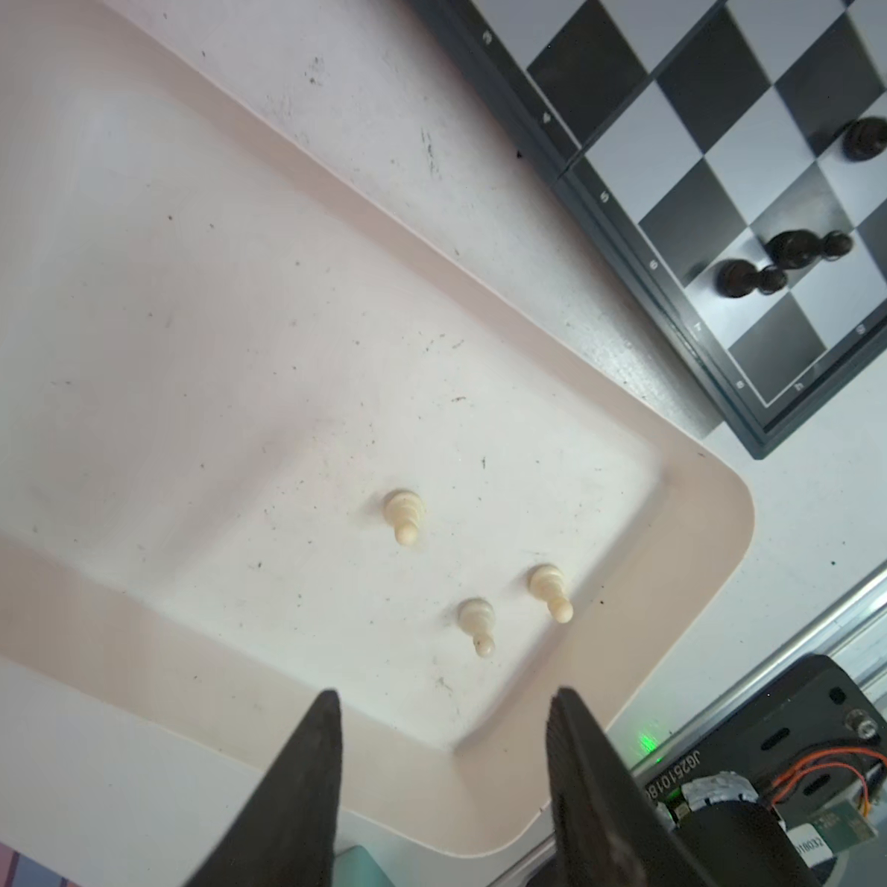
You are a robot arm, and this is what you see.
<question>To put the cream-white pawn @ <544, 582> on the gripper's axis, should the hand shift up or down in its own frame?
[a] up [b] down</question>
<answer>b</answer>
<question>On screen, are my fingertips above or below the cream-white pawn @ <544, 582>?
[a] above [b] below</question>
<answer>b</answer>
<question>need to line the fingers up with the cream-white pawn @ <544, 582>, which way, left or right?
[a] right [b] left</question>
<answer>a</answer>
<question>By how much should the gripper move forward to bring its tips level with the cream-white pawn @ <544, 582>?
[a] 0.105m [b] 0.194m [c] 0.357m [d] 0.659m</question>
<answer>a</answer>
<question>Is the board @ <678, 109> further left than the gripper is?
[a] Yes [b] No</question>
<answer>b</answer>
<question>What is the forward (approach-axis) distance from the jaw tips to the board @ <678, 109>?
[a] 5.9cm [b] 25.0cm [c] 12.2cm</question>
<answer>c</answer>
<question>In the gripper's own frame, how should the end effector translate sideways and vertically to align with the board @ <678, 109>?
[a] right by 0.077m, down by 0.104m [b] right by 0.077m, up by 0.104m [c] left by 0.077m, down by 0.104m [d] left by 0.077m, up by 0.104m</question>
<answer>b</answer>
